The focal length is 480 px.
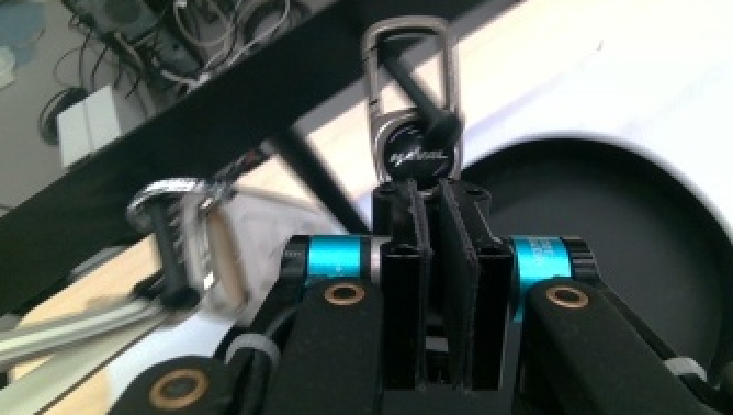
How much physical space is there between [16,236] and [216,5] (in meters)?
1.506

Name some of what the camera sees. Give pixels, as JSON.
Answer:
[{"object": "metal key clip", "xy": [413, 99]}]

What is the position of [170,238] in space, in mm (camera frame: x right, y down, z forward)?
(-43, 7, 107)

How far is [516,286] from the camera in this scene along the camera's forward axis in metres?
0.082

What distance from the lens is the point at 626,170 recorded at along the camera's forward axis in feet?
0.840

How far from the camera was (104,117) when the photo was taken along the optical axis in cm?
123.1

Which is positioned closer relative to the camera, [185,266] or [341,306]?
[341,306]

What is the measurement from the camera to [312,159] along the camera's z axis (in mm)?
162

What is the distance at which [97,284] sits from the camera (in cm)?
37.3

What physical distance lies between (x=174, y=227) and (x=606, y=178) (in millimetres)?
240

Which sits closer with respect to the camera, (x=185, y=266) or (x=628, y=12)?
(x=185, y=266)

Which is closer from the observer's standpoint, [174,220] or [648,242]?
[174,220]

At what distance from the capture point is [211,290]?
0.399ft

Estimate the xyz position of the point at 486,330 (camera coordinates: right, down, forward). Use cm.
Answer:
(2.1, 2.1, 8.2)

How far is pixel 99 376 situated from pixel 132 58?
1.193 m

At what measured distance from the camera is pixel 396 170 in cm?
11.9

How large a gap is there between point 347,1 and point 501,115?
8.73 inches

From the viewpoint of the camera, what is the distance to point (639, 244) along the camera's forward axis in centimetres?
24.9
